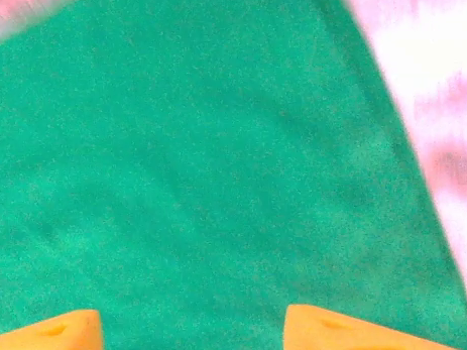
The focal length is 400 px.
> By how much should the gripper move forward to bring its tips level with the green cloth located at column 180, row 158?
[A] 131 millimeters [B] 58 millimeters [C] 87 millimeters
[A]
